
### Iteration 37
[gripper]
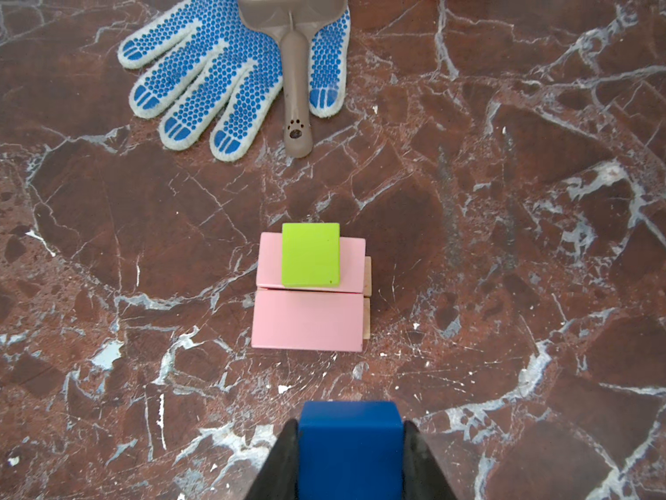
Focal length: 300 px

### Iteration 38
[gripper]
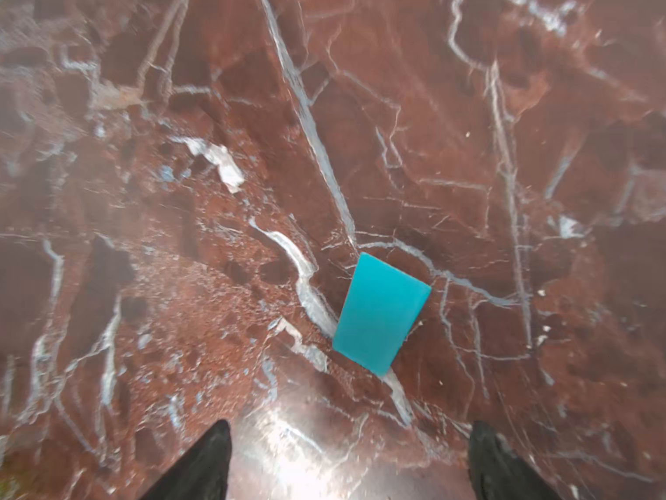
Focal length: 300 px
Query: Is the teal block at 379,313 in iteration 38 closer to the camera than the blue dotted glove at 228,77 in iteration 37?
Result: Yep.
